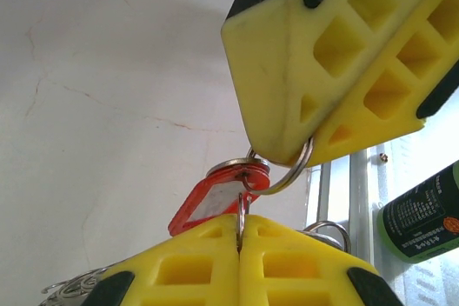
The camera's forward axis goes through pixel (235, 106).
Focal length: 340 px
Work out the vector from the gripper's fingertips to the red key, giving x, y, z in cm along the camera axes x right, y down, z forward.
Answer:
(-0.8, -0.4, 1.2)
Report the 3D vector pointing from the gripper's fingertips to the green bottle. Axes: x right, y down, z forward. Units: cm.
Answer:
(14.0, 2.9, 13.2)
